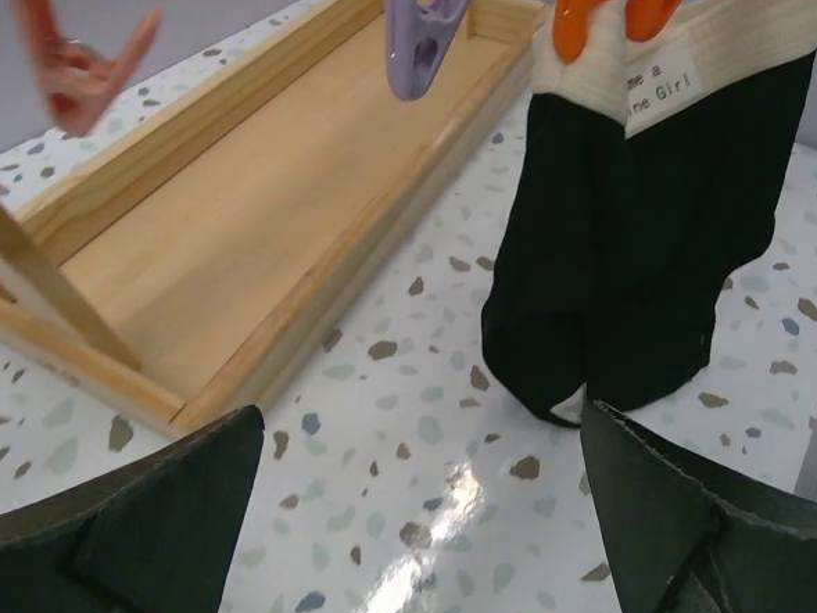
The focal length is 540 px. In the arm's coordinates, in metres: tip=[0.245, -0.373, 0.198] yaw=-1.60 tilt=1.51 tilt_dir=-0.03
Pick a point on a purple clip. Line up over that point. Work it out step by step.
Purple clip: at (420, 32)
Spot straight below the gripper: (440, 581)
Error right in the image ≈ -0.001 m
Error up in the image ≈ 0.101 m
Image right, in the arm's axes = (cos(yaw), sin(yaw)) = (cos(-1.60), sin(-1.60)) = (-0.029, -1.000)
Image up, in the arm's axes = (-sin(yaw), cos(yaw)) = (1.000, -0.029)
Move = error right · image right + error up · image up = -0.001 · (-0.029, -1.000) + 0.101 · (1.000, -0.029) = (0.101, -0.002) m
Goal = tip + move = (0.245, -0.373) + (0.101, -0.002) = (0.346, -0.375) m
Length of the move = √(0.101² + (-0.002)²) = 0.101 m
Lined up before the move (within 0.02 m)? 0.101 ≥ 0.02, so no
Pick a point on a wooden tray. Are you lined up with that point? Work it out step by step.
Wooden tray: at (219, 236)
Spot straight below the gripper: (440, 581)
Error right in the image ≈ -0.182 m
Error up in the image ≈ 0.259 m
Image right, in the arm's axes = (cos(yaw), sin(yaw)) = (cos(-1.60), sin(-1.60)) = (-0.029, -1.000)
Image up, in the arm's axes = (-sin(yaw), cos(yaw)) = (1.000, -0.029)
Move = error right · image right + error up · image up = -0.182 · (-0.029, -1.000) + 0.259 · (1.000, -0.029) = (0.264, 0.174) m
Goal = tip + move = (0.245, -0.373) + (0.264, 0.174) = (0.509, -0.199) m
Length of the move = √(0.264² + 0.174²) = 0.316 m
Lined up (within 0.02 m)? 0.316 ≥ 0.02, so no
